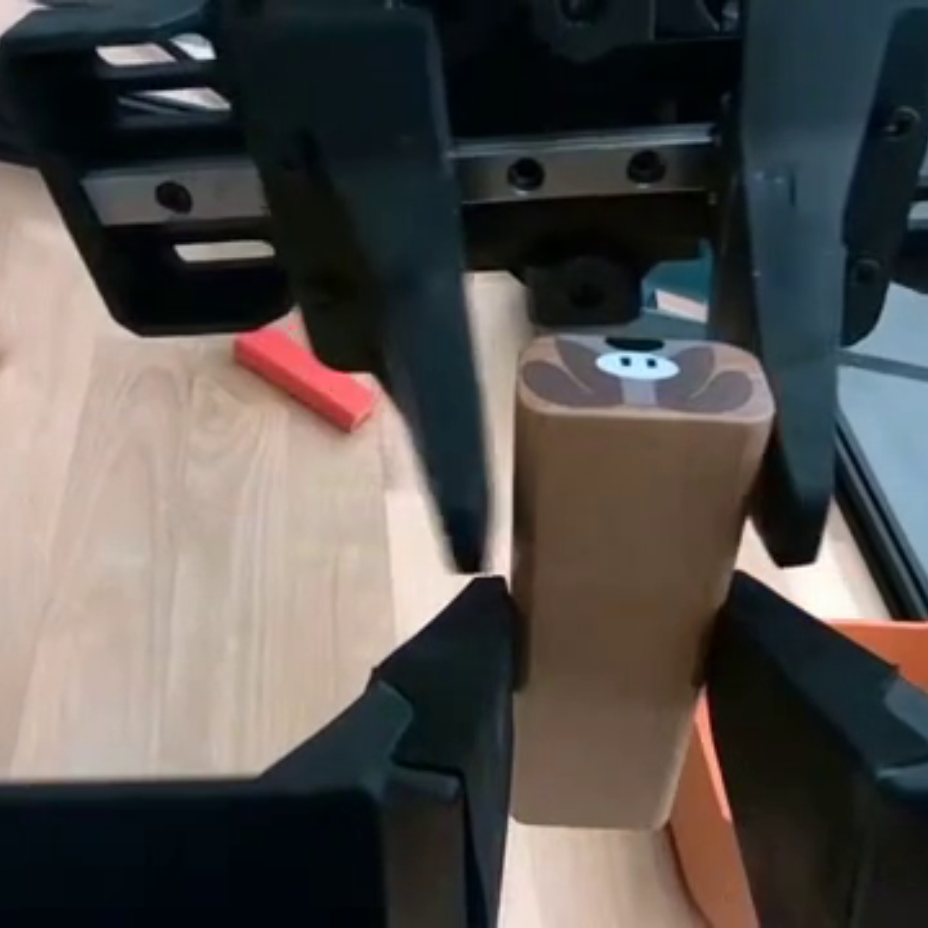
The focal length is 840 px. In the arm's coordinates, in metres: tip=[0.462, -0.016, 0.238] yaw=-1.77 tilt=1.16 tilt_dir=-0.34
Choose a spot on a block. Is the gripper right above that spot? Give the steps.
Block: at (632, 568)
Going straight down, the gripper lands at: (601, 608)
Offset right in the image ≈ -0.003 m
Offset up in the image ≈ -0.007 m (measured in the arm's xy plane; from this camera angle, the point appears above the landing spot)
Image right, in the arm's axes = (cos(yaw), sin(yaw)) = (cos(-1.77), sin(-1.77)) = (-0.198, -0.980)
Image up, in the arm's axes = (-sin(yaw), cos(yaw)) = (0.980, -0.198)
Move = offset right * image right + offset up * image up = -0.003 * (-0.198, -0.980) + (-0.007) * (0.980, -0.198) = (-0.006, 0.004) m
Goal = tip + move = (0.462, -0.016) + (-0.006, 0.004) = (0.456, -0.012) m
Length of the move = sqrt((-0.006)^2 + 0.004^2) = 0.007 m
Lined up (within 0.02 m)? 0.007 < 0.02, so yes
